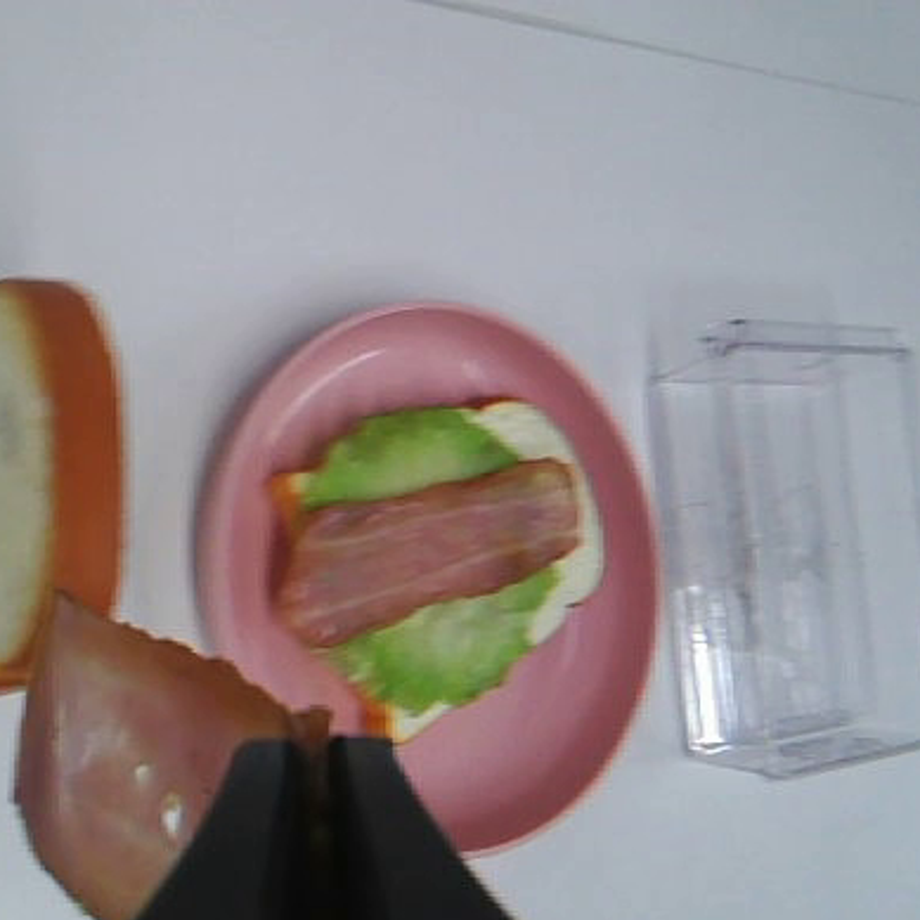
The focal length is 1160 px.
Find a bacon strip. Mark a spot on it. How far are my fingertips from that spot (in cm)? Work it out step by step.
Where the fingertips would meet: at (304, 822), depth ≈ 12.1 cm
Bacon strip: at (370, 561), depth ≈ 41.8 cm
Ahead = object depth − fingertip depth = 41.8 − 12.1 = 29.7 cm
Right of the fingertips ≈ 2.3 cm
Down from the fingertips ≈ -1.5 cm
Straight-line distance = √(ahead² + right² + down²) = √(29.7² + 2.3² + (-1.5)²) = 29.8 cm
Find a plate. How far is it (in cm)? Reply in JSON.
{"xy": [495, 769], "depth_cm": 46.3}
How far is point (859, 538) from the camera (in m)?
0.607
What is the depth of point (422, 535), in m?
0.429
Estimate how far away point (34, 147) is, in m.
0.408
